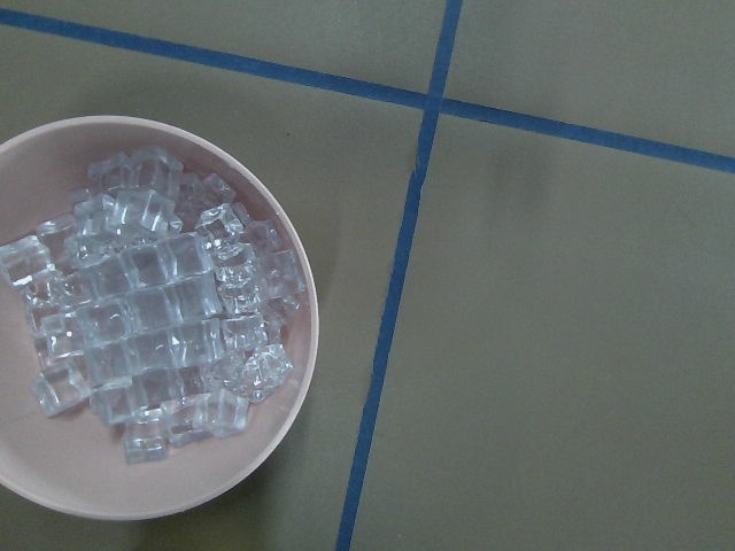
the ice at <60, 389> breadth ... 1.1 inches
